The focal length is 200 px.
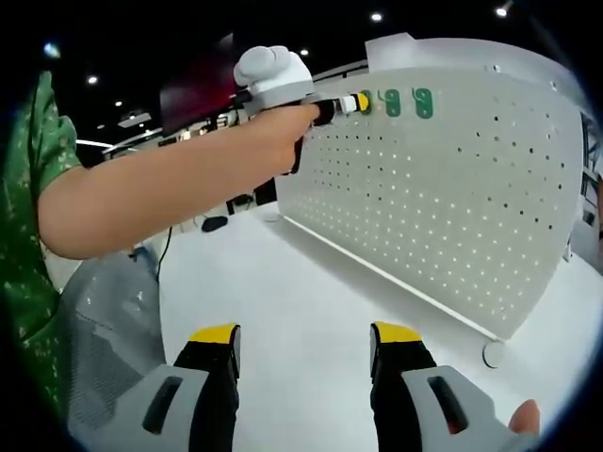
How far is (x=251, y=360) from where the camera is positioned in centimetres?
23.5

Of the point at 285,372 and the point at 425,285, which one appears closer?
the point at 285,372

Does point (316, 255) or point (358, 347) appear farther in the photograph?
point (316, 255)

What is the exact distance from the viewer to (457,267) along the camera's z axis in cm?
23.3

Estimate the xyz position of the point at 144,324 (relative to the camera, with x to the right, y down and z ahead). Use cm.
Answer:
(-29.4, 16.8, 24.7)

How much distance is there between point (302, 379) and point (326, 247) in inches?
12.74

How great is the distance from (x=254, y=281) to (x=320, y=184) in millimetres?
257

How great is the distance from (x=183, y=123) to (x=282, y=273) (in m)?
0.881

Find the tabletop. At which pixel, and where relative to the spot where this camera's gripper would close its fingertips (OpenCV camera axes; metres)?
(311, 282), offset (0.001, 0.041, 0.250)

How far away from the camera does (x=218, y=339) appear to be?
8.0 centimetres

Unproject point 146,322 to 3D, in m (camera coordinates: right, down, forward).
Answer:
(-0.296, 0.168, 0.256)

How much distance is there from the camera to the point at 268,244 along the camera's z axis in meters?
0.521

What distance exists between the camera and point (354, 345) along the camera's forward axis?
0.248 m

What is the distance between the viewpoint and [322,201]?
18.16 inches

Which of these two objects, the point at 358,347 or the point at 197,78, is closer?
the point at 358,347

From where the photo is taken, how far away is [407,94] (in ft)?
0.664

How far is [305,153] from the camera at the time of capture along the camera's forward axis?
44.7 cm

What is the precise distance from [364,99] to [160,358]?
53.5cm
